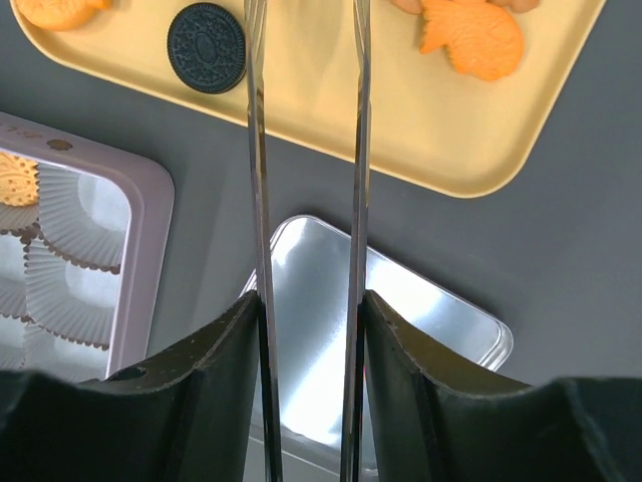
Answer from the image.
side-to-side offset of the orange cookie at <52, 17> from fingertips
Reply in plain English.
Answer:
The side offset from the fingertips to the orange cookie at <52, 17> works out to 143 millimetres to the left.
How far are the pincers' tips from the black cookie at <206, 39>? Reply in plain English.
Answer:
The black cookie at <206, 39> sits 164 millimetres from the gripper's fingertips.
The orange cookie at <52, 17>: how far in front of the fingers, along the direction the hand points? Reply in plain English.
Answer:
Counting only the direction the gripper points, the orange cookie at <52, 17> is ahead of the jaw tips by 152 millimetres.
Which way should the end effector shift to line up with the yellow tray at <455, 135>, left or right? Reply in plain English.
Answer:
In this image, the yellow tray sits on the gripper's right.
What's the depth to the yellow tray? Reply in plain English.
Answer:
From where the picture was taken, the yellow tray is about 240 millimetres away.
